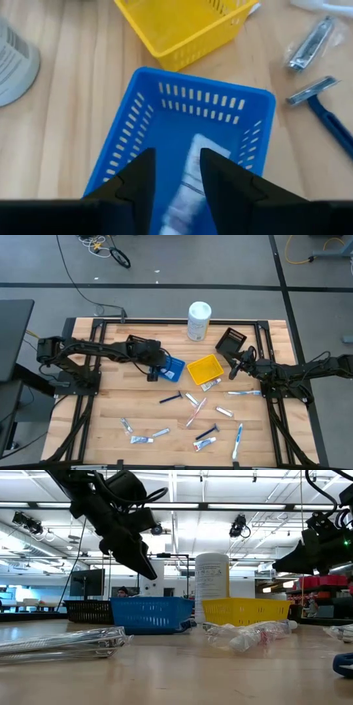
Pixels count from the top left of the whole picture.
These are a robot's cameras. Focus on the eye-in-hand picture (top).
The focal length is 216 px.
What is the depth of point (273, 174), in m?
0.19
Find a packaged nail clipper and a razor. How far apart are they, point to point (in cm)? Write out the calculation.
Packaged nail clipper: at (310, 45), depth ≈ 21.9 cm
Razor: at (337, 128), depth ≈ 19.0 cm
Gap in the image plane ≈ 8.5 cm
Depth gap = 21.9 - 19.0 = 2.9 cm
Straight-line distance = sqrt(gap in the image plane^2 + depth gap^2) = sqrt(8.5^2 + 2.9^2) = 9.0 cm
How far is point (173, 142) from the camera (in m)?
0.21
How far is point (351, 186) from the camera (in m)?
0.18
